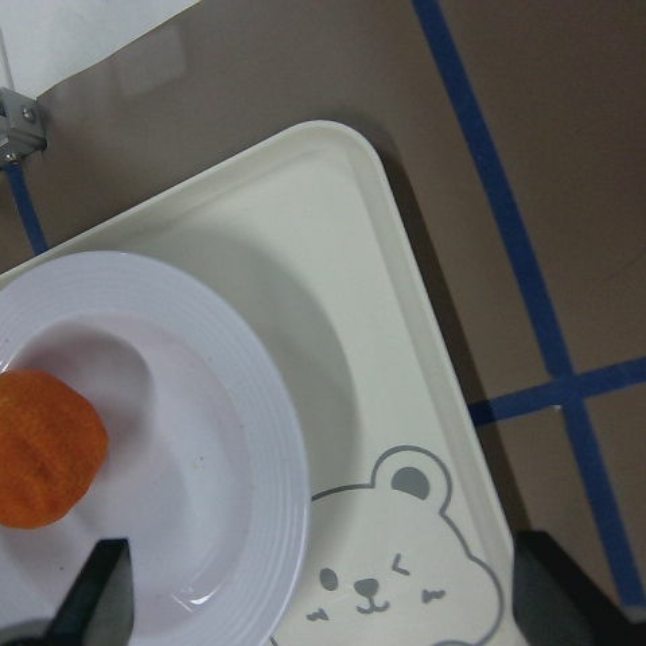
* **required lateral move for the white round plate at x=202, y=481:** left
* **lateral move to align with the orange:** 125 millimetres left
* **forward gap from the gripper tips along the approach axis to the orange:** 122 millimetres
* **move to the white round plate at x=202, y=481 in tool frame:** 49 millimetres left, 39 millimetres down and 162 millimetres forward
